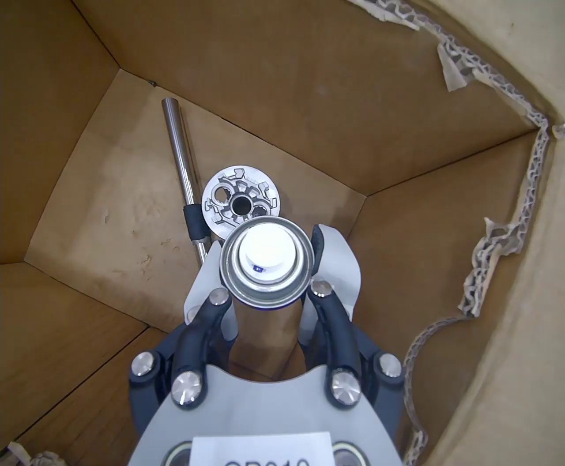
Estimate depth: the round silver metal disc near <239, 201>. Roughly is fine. It's roughly 178 millimetres from the lens.
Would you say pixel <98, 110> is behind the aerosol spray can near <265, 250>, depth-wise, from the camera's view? yes
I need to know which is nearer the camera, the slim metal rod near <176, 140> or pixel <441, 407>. Pixel <441, 407> sits closer.
